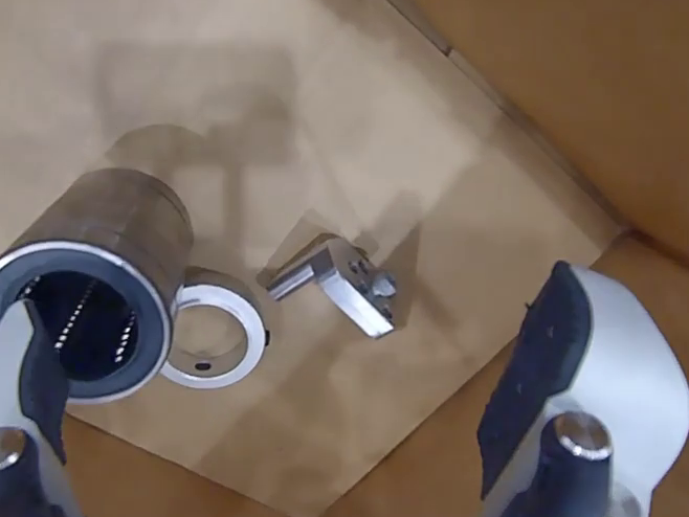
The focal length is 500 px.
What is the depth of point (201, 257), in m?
0.20
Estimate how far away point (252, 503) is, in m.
0.26
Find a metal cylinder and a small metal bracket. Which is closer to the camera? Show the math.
Metal cylinder: at (110, 249), depth ~ 12.4 cm
Small metal bracket: at (342, 288), depth ~ 18.2 cm
Depths: 12.4 < 18.2
Closer: metal cylinder
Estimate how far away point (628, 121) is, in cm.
11.9
